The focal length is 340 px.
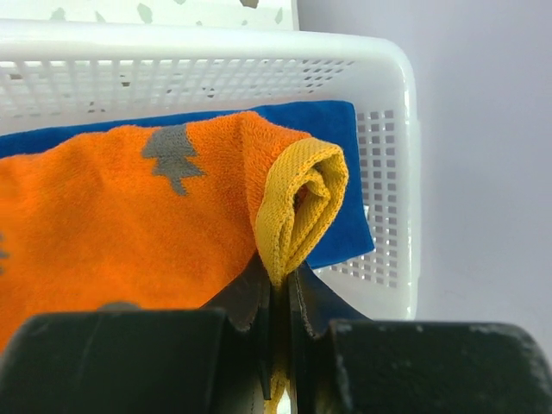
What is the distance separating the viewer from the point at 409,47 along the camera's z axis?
270 mm

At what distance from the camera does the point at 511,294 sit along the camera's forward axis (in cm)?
24.5

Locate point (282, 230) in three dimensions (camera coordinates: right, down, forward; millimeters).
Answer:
(0, 6, 106)

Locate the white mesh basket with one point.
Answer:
(392, 172)

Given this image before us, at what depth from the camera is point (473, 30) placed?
0.226 meters

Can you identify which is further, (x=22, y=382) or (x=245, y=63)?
(x=245, y=63)

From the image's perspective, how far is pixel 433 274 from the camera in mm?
302

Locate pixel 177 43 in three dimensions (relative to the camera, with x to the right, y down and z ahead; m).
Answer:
(-0.056, -0.090, 0.180)

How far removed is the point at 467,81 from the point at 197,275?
0.733ft

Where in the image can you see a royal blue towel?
(341, 234)

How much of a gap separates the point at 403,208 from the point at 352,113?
0.309 ft

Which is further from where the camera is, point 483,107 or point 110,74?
point 483,107

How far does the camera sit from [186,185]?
151 millimetres

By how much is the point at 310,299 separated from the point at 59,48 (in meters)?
0.163

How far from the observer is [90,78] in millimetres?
189

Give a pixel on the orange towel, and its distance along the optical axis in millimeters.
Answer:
(130,224), 156 millimeters

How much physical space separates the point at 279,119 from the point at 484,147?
159 millimetres

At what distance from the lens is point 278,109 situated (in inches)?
11.47

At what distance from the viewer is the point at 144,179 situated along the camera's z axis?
15.3cm

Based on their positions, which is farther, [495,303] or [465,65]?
[495,303]
